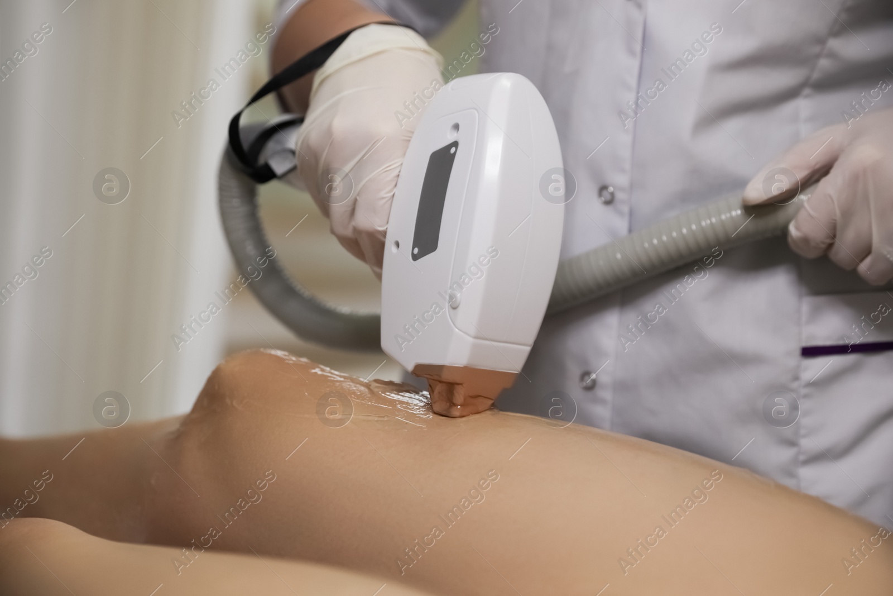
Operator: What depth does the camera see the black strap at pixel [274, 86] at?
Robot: around 69.0 cm
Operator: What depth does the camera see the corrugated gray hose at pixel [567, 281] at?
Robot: around 60.7 cm
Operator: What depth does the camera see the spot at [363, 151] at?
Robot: around 62.0 cm
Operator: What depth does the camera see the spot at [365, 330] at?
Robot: around 78.0 cm
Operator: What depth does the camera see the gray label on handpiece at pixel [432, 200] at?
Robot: around 54.0 cm
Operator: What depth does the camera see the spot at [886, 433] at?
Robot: around 58.5 cm
